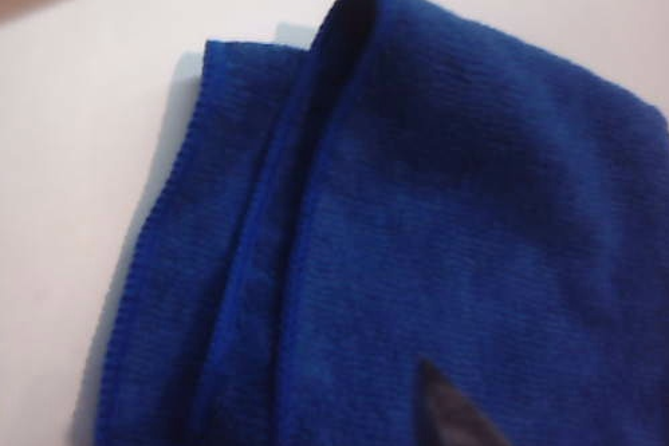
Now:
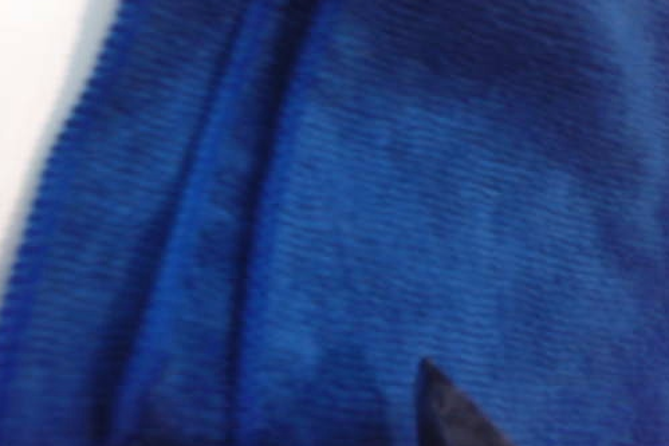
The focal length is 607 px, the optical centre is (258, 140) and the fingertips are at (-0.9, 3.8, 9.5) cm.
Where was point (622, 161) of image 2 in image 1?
[576, 236]
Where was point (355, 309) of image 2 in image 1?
[363, 350]
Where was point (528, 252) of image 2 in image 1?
[503, 309]
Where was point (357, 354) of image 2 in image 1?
[365, 384]
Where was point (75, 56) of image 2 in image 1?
[156, 163]
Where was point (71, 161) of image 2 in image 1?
[155, 236]
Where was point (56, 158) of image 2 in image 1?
[145, 234]
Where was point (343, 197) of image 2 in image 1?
[352, 263]
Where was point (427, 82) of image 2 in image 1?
[411, 177]
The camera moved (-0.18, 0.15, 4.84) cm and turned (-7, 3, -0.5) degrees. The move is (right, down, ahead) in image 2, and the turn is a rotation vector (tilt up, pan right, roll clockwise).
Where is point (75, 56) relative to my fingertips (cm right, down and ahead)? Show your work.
Same point in image 1: (156, 163)
Lens distortion: small
Corrected for the turn = (156, 163) rotated by (7, -3, 0.5) degrees = (123, 88)
Parallax in x = 123 - 75 = 48 px
Pixels from centre = 123 - 258 = -135 px
Depth = (focal length × move right - pixels from centre × move ahead) / parallax = (607 × (-0.18) - (-135) × 4.84) / 48 = (-109.26 - (-653.4)) / 48 = 544.14 / 48 = 11.3 cm
Right of the camera = (x - centre x) × depth / focal length = (75 - 258) × 11.3 / 607 = -3.4 cm
Down from the camera = (y - centre y) × depth / focal length = (56 - 140) × 11.3 / 607 = -1.6 cm
Offset = (right, down, depth) - fingertips = (-3.4, -1.6, 11.3) - (-0.9, 3.8, 9.5) = (-2.5, -5.4, 1.8) cm
Between the fingers? no
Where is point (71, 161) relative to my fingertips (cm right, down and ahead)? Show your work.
Same point in image 1: (155, 236)
Lens distortion: small
Corrected for the turn = (155, 236) rotated by (7, -3, 0.5) degrees = (123, 161)
Parallax in x = 123 - 71 = 52 px
Pixels from centre = 123 - 258 = -135 px
Depth = (focal length × move right - pixels from centre × move ahead) / parallax = (607 × (-0.18) - (-135) × 4.84) / 52 = (-109.26 - (-653.4)) / 52 = 544.14 / 52 = 10.5 cm
Right of the camera = (x - centre x) × depth / focal length = (71 - 258) × 10.5 / 607 = -3.2 cm
Down from the camera = (y - centre y) × depth / focal length = (161 - 140) × 10.5 / 607 = 0.4 cm
Offset = (right, down, depth) - fingertips = (-3.2, 0.4, 10.5) - (-0.9, 3.8, 9.5) = (-2.3, -3.4, 1.0) cm
Between the fingers? no
